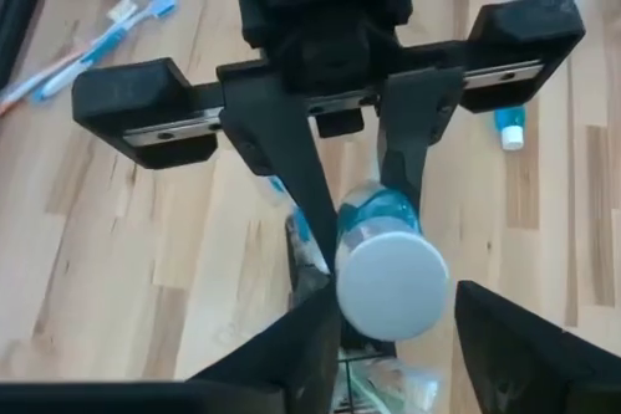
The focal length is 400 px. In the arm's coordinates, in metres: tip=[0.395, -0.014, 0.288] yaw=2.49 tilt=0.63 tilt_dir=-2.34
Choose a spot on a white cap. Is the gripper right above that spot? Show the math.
White cap: at (392, 280)
Where the gripper would land: (403, 297)
Offset right in the image ≈ -0.006 m
Offset up in the image ≈ 0.001 m
Image right, in the arm's axes = (cos(yaw), sin(yaw)) = (cos(2.49), sin(2.49)) = (-0.795, 0.606)
Image up, in the arm's axes = (-sin(yaw), cos(yaw)) = (-0.606, -0.795)
Move = offset right * image right + offset up * image up = -0.006 * (-0.795, 0.606) + 0.001 * (-0.606, -0.795) = (0.004, -0.004) m
Goal = tip + move = (0.395, -0.014) + (0.004, -0.004) = (0.399, -0.018) m
Length of the move = sqrt(0.004^2 + (-0.004)^2) = 0.006 m
Lined up (within 0.02 m)? 0.006 < 0.02, so yes
